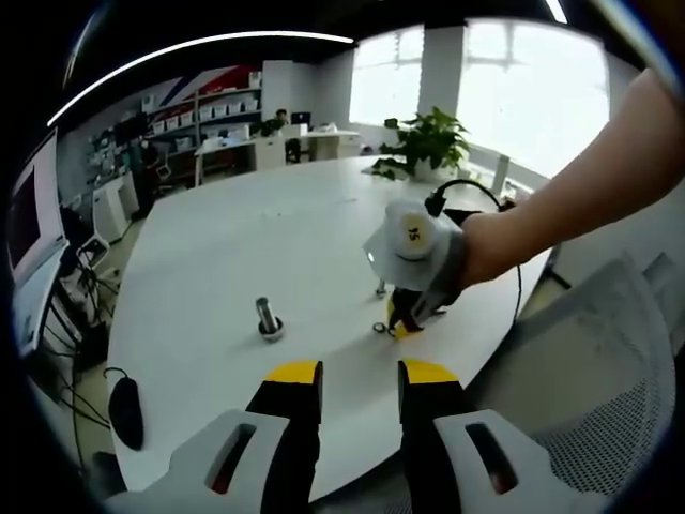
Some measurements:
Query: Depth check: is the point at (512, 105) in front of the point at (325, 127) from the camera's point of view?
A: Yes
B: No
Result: A: Yes
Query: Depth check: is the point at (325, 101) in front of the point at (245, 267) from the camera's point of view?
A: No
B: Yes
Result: A: No
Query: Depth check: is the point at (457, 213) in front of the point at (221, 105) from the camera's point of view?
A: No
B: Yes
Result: B: Yes
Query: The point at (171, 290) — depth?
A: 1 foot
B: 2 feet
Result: A: 1 foot
